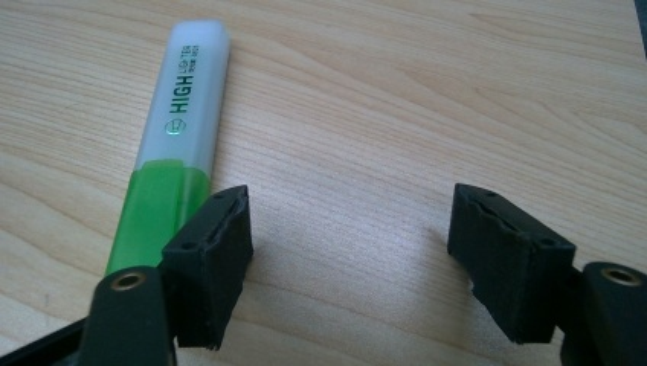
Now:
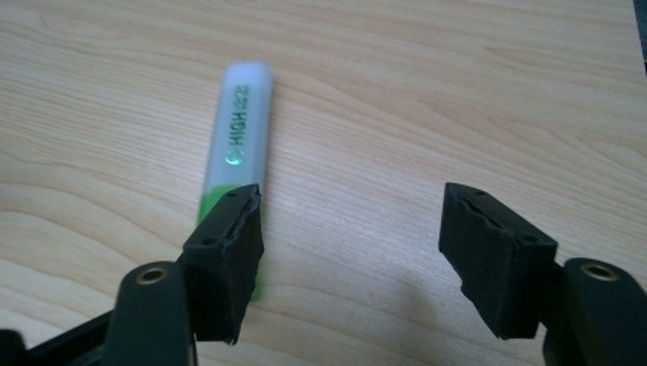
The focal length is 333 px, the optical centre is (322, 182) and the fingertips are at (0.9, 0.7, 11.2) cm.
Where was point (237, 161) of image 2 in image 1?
[178, 132]
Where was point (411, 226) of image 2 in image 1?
[385, 209]
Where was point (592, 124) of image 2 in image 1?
[588, 97]
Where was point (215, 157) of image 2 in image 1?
[152, 127]
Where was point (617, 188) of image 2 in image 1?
[616, 166]
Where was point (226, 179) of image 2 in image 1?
[164, 153]
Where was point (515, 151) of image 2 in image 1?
[503, 126]
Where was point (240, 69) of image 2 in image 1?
[190, 28]
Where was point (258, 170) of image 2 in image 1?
[205, 143]
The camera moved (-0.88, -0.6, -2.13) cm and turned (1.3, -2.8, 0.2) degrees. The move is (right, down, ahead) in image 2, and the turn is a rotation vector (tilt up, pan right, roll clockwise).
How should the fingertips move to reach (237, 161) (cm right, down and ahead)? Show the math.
In image 1: (178, 132)
Lens distortion: small
Corrected for the turn = (178, 132) rotated by (-1.3, 2.8, -0.2) degrees = (197, 141)
Parallax in x = 197 - 237 = -40 px
Pixels from centre = 197 - 322 = -125 px
Depth = (focal length × move right - pixels from centre × move ahead) / parallax = (333 × (-0.88) - (-125) × (-2.13)) / (-40) = (-293.04 - 266.25) / (-40) = -559.29 / (-40) = 14.0 cm
Right of the camera = (x - centre x) × depth / focal length = (237 - 322) × 14.0 / 333 = -3.6 cm
Down from the camera = (y - centre y) × depth / focal length = (161 - 182) × 14.0 / 333 = -0.9 cm
Offset = (right, down, depth) - fingertips = (-3.6, -0.9, 14.0) - (0.9, 0.7, 11.2) = (-4.5, -1.6, 2.8) cm
Is that point where the fingertips would close? no
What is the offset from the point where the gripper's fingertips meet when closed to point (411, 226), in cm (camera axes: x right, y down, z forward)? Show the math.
In image 1: (385, 209)
Lens distortion: small
Corrected for the turn = (385, 209) rotated by (-1.3, 2.8, -0.2) degrees = (402, 217)
Parallax in x = 402 - 411 = -9 px, too small to triangulate
Estimated depth ≈ 13.4 cm
Right of the camera = (x - centre x) × depth / focal length = (411 - 322) × 13.4 / 333 = 3.6 cm
Down from the camera = (y - centre y) × depth / focal length = (226 - 182) × 13.4 / 333 = 1.8 cm
Offset = (right, down, depth) - fingertips = (3.6, 1.8, 13.4) - (0.9, 0.7, 11.2) = (2.7, 1.1, 2.2) cm
Is that point where the fingertips would close? no
